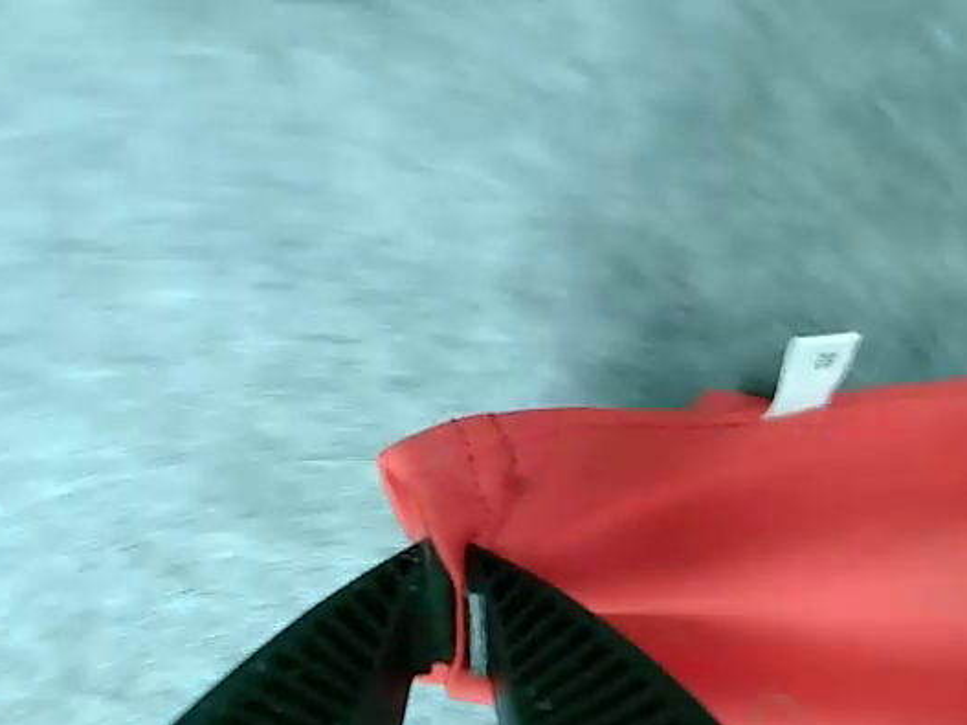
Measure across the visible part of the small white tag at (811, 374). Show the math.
True size ≈ 1.4 cm
Edges: (781, 366), (840, 383)
Size in the image = sqrt((840 - 781)^2 + (383 - 366)^2) = 61 px
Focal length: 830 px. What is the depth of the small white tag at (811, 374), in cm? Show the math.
Depth = focal length * true size / size in the image = 830 * 1.4 / 61 = 19.0 cm
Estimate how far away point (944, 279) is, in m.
0.18
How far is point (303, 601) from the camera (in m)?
0.21
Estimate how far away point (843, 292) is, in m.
0.18
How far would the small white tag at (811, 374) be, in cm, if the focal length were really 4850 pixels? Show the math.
Depth = focal length * true size / size in the image = 4850 * 1.4 / 61 = 111.3 cm
